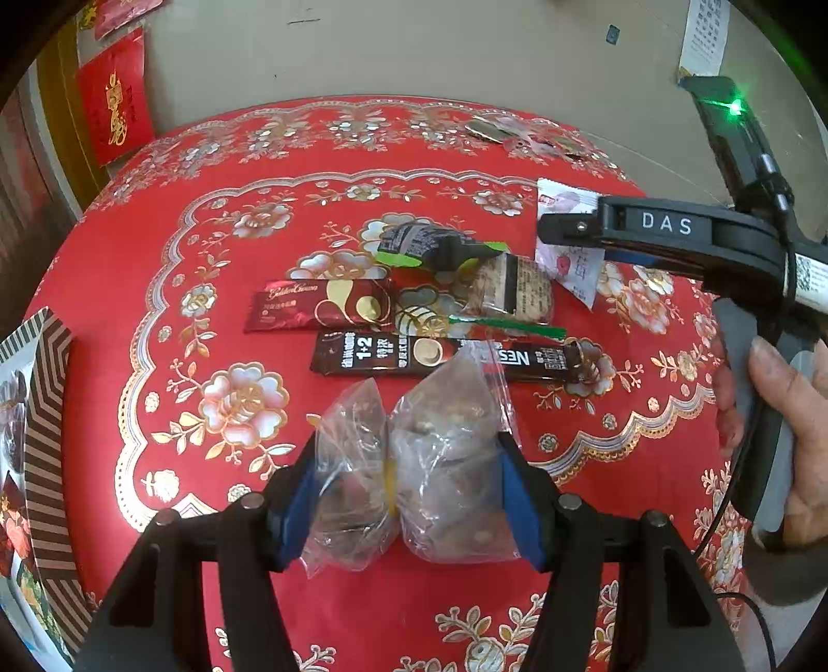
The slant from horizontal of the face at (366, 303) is 15 deg.
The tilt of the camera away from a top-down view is 33 deg.
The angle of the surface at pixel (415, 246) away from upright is 46 deg.
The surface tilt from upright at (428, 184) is 90 deg.
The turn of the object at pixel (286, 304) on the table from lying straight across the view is 3 deg.
